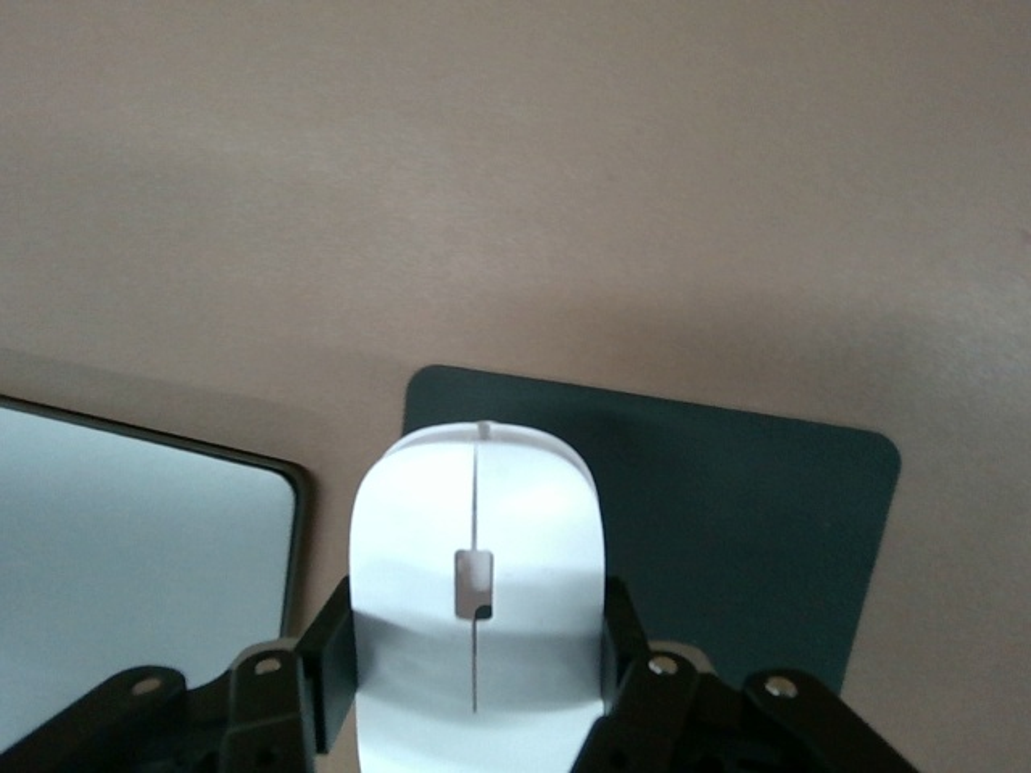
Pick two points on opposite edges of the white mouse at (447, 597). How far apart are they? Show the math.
Real size ~ 5.4 cm
Opposite edges: (351, 597), (603, 597)
Apparent size = 603 - 351 = 252 px
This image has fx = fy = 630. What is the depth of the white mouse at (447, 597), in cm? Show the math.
Distance from the camera = focal length * real size / apparent size = 630 * 5.4 / 252 = 13.5 cm
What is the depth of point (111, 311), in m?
0.222
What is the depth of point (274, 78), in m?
0.203
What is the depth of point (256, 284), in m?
0.215
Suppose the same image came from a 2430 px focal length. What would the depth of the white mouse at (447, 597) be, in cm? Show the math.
Distance from the camera = focal length * real size / apparent size = 2430 * 5.4 / 252 = 52.1 cm
